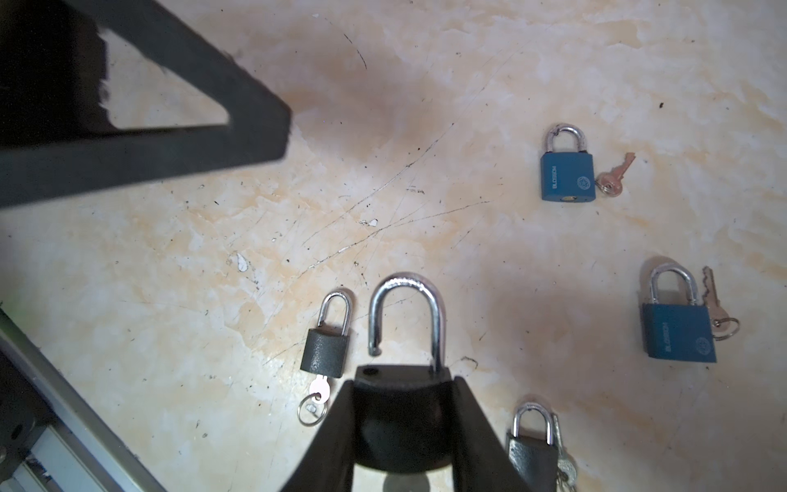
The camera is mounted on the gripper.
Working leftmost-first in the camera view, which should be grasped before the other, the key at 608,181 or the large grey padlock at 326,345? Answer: the large grey padlock
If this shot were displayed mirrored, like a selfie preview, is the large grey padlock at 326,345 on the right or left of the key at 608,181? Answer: right
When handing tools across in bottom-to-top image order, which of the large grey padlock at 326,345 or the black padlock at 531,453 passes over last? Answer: the large grey padlock
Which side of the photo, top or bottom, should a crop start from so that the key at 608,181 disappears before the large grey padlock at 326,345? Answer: top
